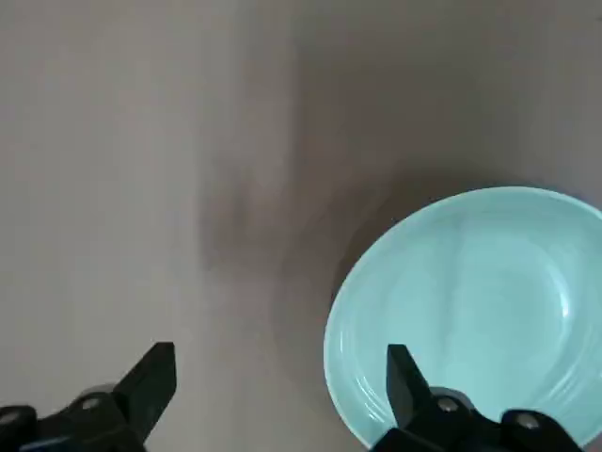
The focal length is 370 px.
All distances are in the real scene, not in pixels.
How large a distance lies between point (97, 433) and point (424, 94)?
211 millimetres

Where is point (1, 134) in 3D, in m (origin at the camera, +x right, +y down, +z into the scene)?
(-0.175, -0.056, 0.210)

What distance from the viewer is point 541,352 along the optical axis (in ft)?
0.794

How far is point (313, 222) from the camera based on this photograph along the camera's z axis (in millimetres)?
224

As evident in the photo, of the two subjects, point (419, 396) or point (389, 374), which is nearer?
point (419, 396)

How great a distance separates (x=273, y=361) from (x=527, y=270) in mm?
175

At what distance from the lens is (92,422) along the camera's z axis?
8.8 centimetres

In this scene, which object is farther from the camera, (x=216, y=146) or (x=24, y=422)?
(x=216, y=146)

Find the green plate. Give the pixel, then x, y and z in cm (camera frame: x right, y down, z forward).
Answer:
(475, 301), at (11.1, 4.5, 23.4)

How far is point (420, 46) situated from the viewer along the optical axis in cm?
20.1

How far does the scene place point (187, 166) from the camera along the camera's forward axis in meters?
0.216

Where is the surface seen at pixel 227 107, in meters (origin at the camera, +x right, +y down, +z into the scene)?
(-0.043, -0.070, 0.208)

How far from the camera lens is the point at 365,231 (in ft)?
0.742

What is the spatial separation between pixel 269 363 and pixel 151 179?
0.141m

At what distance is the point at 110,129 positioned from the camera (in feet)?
0.690

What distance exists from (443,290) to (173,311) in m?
0.175

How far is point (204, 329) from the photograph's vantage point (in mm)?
240

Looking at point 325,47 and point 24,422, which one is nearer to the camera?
point 24,422
